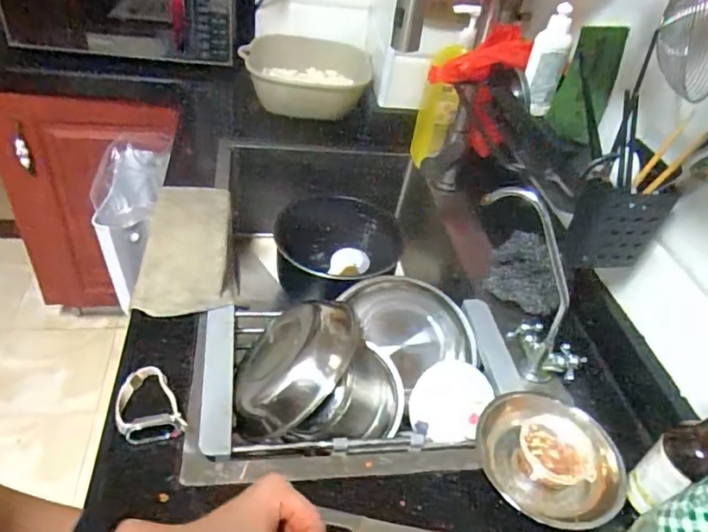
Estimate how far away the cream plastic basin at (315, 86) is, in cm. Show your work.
Endpoints: (237, 53), (372, 70)
True size ≈ 28.1 cm
Apparent size = √((372 - 237)² + (70 - 53)²) = 136 px
Focal length ≈ 540 px
Distance = focal length × true size / apparent size = 540 × 28.1 / 136 = 111.6 cm
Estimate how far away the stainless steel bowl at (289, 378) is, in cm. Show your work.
Endpoints: (343, 303), (242, 436)
True size ≈ 19.1 cm
Apparent size = √((343 - 242)² + (436 - 303)²) = 167 px
Distance = focal length × true size / apparent size = 540 × 19.1 / 167 = 61.8 cm
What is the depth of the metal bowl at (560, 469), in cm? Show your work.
Endpoints: (479, 462), (624, 463)
True size ≈ 15.0 cm
Apparent size = √((624 - 479)² + (463 - 462)²) = 145 px
Distance = focal length × true size / apparent size = 540 × 15.0 / 145 = 55.9 cm
